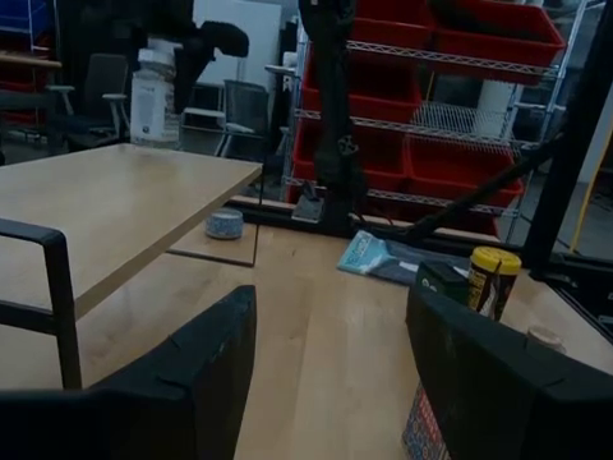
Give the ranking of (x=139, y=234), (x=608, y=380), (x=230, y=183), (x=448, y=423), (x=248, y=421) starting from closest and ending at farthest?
1. (x=608, y=380)
2. (x=448, y=423)
3. (x=139, y=234)
4. (x=248, y=421)
5. (x=230, y=183)

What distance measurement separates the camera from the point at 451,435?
8.4 centimetres

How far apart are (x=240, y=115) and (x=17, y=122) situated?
6.344 feet

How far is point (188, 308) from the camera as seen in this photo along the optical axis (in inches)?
17.60

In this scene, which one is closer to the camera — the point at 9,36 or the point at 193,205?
the point at 193,205

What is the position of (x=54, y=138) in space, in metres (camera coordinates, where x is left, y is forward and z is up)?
(1.964, 3.156, 0.710)

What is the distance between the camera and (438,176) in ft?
6.73

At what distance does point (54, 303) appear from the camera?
0.16 meters

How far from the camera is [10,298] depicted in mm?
167

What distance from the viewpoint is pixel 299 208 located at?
2.662 ft

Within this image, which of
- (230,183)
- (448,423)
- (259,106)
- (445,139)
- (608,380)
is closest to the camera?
(608,380)

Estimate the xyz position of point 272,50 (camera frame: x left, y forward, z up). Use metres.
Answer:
(0.283, 3.423, 1.484)

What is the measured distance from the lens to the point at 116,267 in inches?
8.31

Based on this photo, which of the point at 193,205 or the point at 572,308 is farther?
the point at 572,308

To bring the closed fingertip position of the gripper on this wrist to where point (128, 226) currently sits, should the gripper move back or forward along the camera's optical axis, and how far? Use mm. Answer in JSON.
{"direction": "forward", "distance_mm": 156}

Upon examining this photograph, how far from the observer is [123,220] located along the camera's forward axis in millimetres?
277

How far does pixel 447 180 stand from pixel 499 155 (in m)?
0.30

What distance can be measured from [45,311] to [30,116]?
406.5 centimetres

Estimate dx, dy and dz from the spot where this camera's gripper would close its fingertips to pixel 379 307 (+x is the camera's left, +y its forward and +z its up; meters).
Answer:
(-0.083, 0.404, -0.075)

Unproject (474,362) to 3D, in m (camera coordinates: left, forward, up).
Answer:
(-0.030, 0.074, -0.024)

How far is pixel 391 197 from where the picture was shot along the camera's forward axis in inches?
76.49

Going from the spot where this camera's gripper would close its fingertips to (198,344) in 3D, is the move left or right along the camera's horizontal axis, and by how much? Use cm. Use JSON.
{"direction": "left", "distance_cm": 2.6}

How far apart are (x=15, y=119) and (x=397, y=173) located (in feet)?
10.72

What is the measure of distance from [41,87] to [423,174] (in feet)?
10.79

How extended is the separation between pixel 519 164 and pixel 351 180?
0.906 feet

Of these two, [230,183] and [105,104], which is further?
[105,104]

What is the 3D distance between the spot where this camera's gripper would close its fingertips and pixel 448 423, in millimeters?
38
